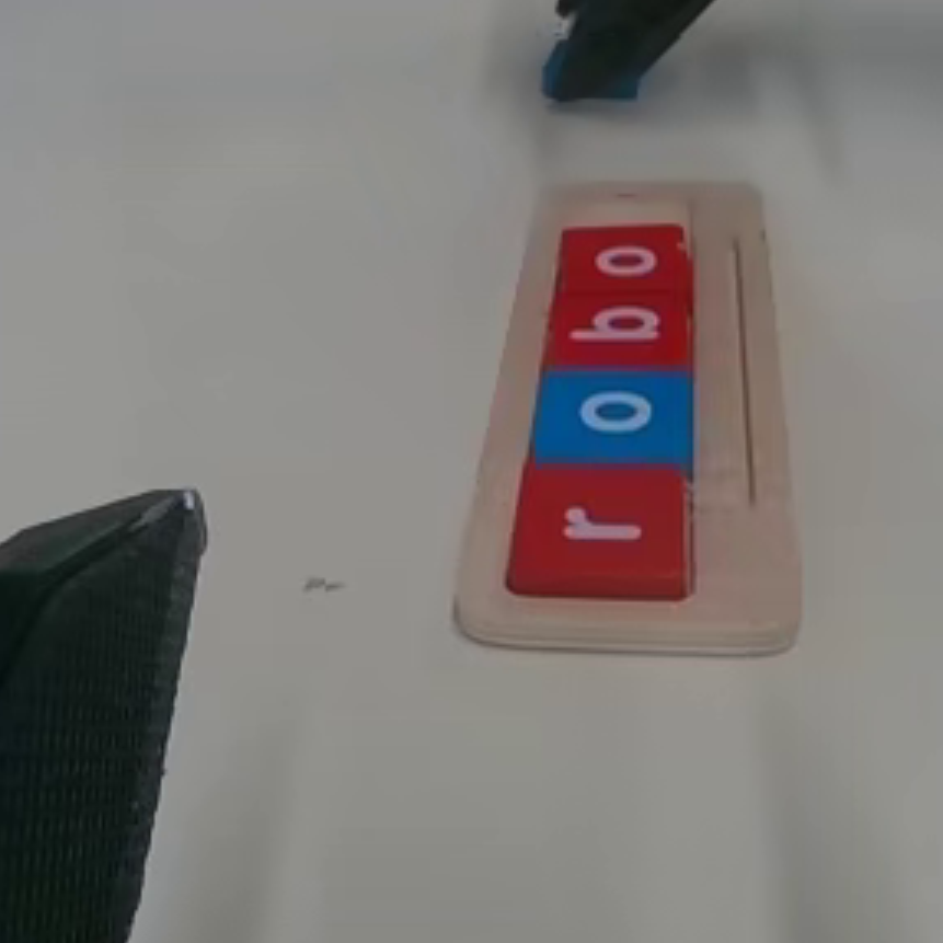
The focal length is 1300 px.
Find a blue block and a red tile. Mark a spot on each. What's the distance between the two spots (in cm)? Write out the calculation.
Blue block: at (596, 418), depth ≈ 27.4 cm
Red tile: at (596, 527), depth ≈ 24.5 cm
Difference across the image ≈ 2.0 cm
Depth difference = 27.4 - 24.5 = 2.9 cm
Total distance = √(difference across the image² + depth difference²) = √(2.0² + 2.9²) = 3.5 cm
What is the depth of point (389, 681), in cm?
22.7
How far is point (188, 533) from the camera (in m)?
0.10
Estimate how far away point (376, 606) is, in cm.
24.3
